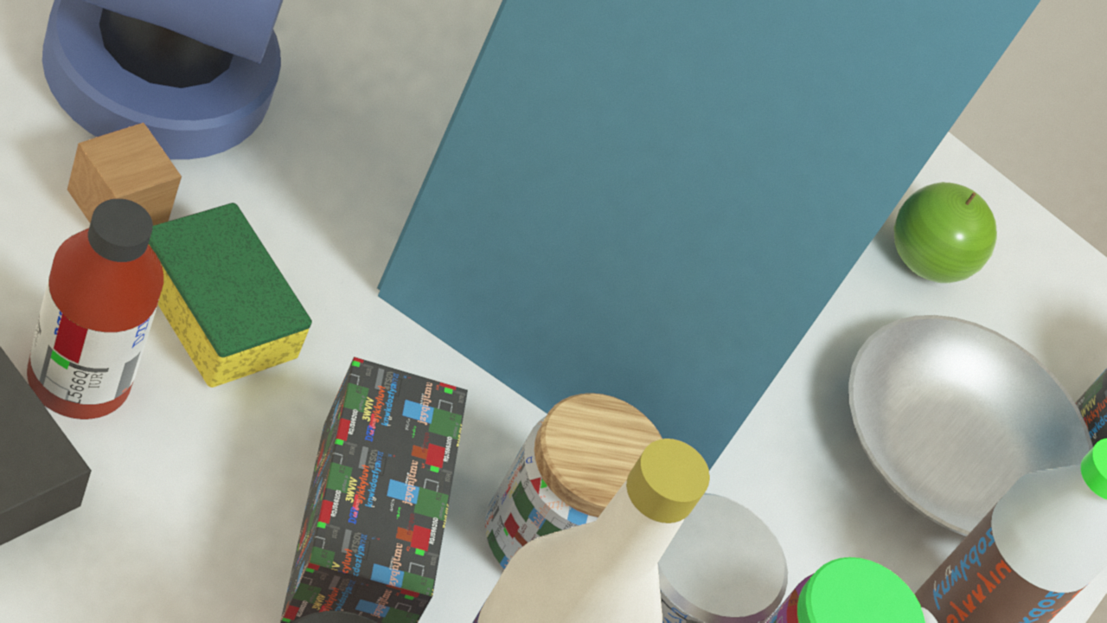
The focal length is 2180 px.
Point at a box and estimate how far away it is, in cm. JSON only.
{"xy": [378, 497], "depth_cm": 111.2}
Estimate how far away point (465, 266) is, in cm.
122.4
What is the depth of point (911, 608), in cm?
112.5
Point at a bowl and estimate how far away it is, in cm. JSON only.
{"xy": [958, 415], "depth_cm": 136.7}
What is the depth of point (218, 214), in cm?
122.9
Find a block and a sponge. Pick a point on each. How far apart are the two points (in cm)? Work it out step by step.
Block: at (124, 173), depth ~ 121.7 cm
Sponge: at (227, 295), depth ~ 119.8 cm
Difference across the image ~ 9.1 cm
Depth difference = 121.7 - 119.8 = 1.9 cm
Straight-line distance = sqrt(difference across the image**2 + depth difference**2) = sqrt(9.1**2 + 1.9**2) = 9.3 cm
